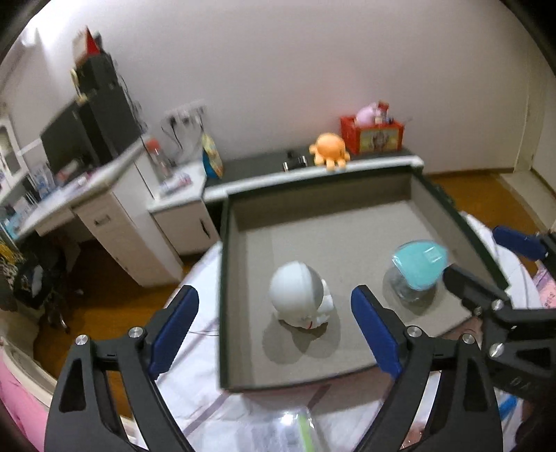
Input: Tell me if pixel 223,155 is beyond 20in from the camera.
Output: Yes
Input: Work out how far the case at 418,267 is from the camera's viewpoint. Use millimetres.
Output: About 171mm
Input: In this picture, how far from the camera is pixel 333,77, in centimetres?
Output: About 91.7cm
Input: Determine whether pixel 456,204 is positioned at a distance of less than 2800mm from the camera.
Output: Yes
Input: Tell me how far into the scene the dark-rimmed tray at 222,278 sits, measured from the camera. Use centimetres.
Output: About 18.8cm
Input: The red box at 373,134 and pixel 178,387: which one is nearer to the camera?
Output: Pixel 178,387
